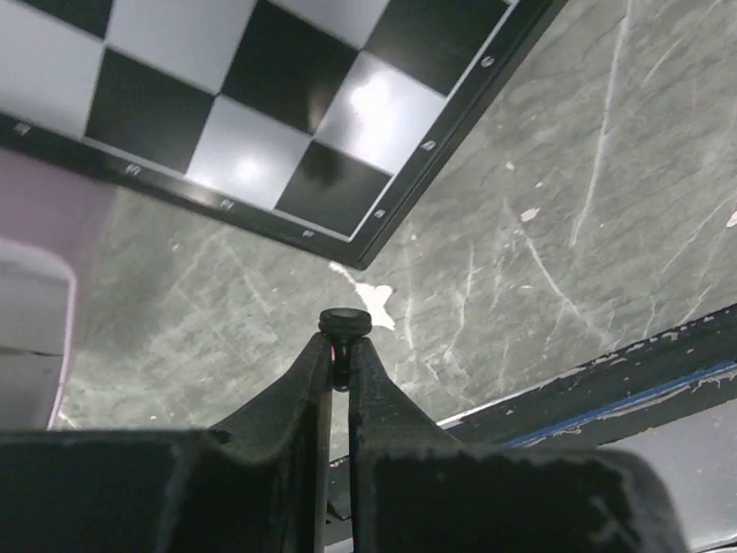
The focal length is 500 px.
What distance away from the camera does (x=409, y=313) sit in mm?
253

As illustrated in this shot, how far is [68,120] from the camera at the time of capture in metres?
0.148

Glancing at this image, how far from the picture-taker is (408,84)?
0.154 meters

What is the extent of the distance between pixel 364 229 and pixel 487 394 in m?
0.175

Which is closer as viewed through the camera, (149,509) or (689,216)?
(149,509)

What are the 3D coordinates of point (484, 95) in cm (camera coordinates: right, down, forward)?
(3.7, -5.8, 15.9)

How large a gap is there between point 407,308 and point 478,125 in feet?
0.327

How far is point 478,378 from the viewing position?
302mm

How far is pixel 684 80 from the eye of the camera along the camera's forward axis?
183 mm

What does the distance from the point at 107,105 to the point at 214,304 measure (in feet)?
0.350

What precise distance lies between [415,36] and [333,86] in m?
0.028

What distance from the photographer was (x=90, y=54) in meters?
0.136

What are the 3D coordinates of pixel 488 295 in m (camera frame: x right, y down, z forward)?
(0.060, 0.010, 0.251)

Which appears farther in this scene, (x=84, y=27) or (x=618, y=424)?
(x=618, y=424)

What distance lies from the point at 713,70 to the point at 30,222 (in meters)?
0.237

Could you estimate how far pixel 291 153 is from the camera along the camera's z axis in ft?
0.541

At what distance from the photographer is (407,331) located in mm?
263

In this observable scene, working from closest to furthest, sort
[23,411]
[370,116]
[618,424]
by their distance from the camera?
[370,116] → [23,411] → [618,424]

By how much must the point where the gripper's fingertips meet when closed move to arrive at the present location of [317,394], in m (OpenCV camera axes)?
(-0.003, 0.004, -0.054)

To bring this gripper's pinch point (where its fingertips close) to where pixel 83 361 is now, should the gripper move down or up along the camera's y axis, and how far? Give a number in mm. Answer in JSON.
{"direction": "down", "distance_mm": 24}

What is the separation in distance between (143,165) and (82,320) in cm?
9.7

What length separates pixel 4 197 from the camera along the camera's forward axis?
0.478ft

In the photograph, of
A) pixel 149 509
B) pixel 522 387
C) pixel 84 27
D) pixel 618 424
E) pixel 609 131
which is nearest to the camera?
pixel 149 509

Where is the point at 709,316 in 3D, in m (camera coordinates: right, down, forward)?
(0.199, 0.023, 0.288)

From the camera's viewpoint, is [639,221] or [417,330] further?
[417,330]

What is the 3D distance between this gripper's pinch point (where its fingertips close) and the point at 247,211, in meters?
0.063

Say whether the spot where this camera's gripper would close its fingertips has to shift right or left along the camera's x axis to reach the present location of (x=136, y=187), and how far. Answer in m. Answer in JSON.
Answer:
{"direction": "left", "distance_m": 0.071}
